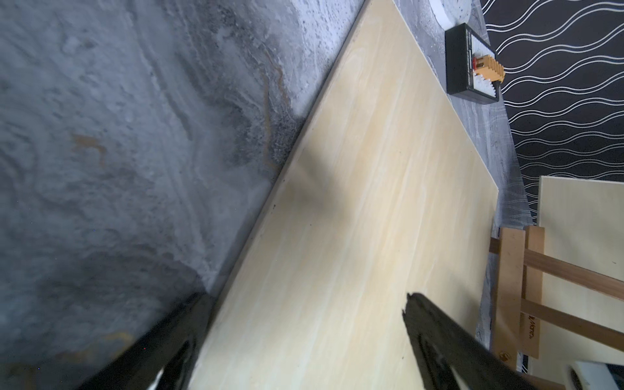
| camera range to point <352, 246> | 0.141m |
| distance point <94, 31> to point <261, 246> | 0.094m |
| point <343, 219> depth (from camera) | 0.136m |
